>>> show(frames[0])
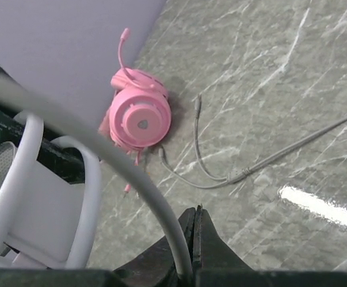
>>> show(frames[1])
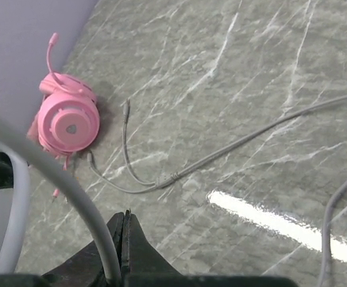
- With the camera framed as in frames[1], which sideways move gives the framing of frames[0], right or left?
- left
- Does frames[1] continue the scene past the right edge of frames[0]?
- yes
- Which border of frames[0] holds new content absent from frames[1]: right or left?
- left
